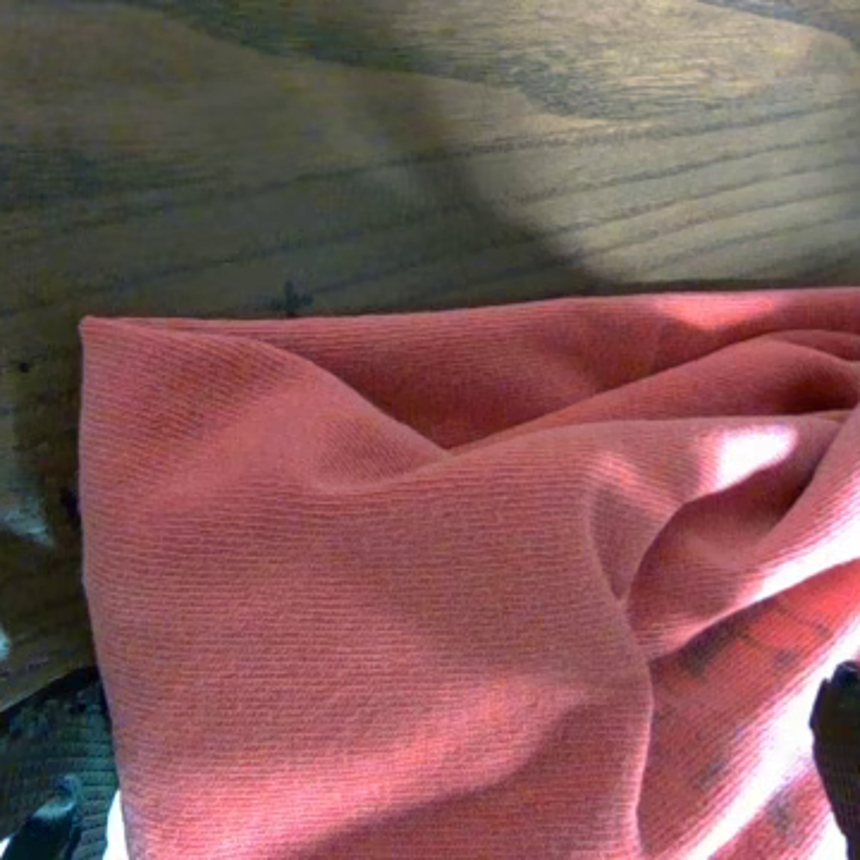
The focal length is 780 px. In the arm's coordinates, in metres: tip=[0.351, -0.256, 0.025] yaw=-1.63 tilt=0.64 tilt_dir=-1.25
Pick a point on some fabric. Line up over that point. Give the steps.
Fabric: at (502, 541)
Spot straight below the gripper: (465, 705)
Offset right in the image ≈ 0.009 m
Offset up in the image ≈ 0.019 m
Image right, in the arm's axes = (cos(yaw), sin(yaw)) = (cos(-1.63), sin(-1.63)) = (-0.059, -0.998)
Image up, in the arm's axes = (-sin(yaw), cos(yaw)) = (0.998, -0.059)
Move = offset right × image right + offset up × image up = 0.009 × (-0.059, -0.998) + 0.019 × (0.998, -0.059) = (0.018, -0.010) m
Target = tip + move = (0.351, -0.256) + (0.018, -0.010) = (0.369, -0.266) m
Length of the move = √(0.018² + (-0.010)²) = 0.021 m
Lined up already (within 0.02 m)? 0.021 ≥ 0.02, so no
